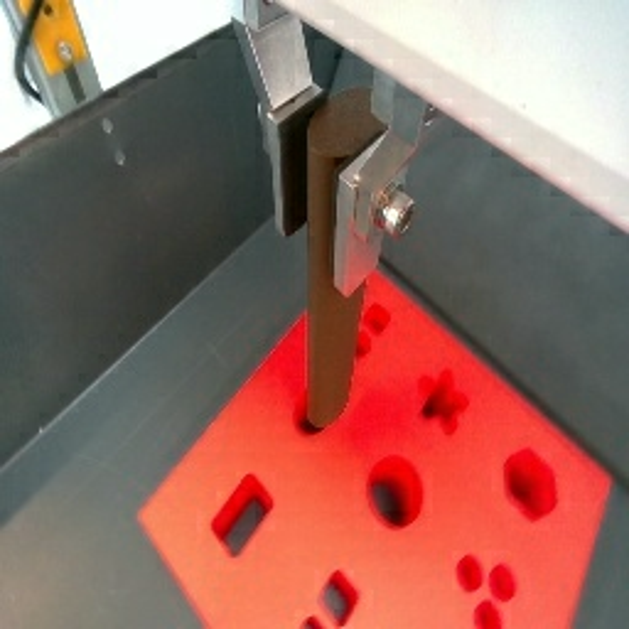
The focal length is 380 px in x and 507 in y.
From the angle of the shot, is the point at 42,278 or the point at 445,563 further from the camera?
the point at 42,278

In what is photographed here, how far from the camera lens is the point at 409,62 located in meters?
0.073

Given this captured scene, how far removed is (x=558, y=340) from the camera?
332 millimetres

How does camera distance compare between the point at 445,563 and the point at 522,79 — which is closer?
the point at 522,79

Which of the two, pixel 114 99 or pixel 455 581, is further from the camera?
pixel 114 99

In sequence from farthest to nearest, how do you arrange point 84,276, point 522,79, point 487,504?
1. point 84,276
2. point 487,504
3. point 522,79

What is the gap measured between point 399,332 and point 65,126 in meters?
0.270

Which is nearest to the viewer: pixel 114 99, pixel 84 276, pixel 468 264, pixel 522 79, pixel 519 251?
pixel 522 79

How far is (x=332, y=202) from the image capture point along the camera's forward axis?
0.132m

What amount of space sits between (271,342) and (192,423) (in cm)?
8.9

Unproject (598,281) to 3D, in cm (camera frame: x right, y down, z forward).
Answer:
(24.2, -2.1, 31.5)

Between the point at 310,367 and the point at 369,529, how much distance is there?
10.0 cm

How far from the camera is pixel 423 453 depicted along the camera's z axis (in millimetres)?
270

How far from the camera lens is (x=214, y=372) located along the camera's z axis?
345mm

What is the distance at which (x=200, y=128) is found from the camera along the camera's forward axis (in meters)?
0.333

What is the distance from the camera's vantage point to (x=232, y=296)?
0.382 metres

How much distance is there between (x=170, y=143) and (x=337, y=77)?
0.201 m

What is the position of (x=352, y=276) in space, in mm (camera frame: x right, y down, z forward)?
(17, -11, 143)

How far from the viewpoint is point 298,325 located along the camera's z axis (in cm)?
31.1

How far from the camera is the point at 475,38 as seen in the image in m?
0.064

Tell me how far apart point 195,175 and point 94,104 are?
92 mm

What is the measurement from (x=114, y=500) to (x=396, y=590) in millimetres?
213

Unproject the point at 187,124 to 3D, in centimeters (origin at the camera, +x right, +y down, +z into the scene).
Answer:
(-10.1, -12.1, 32.4)
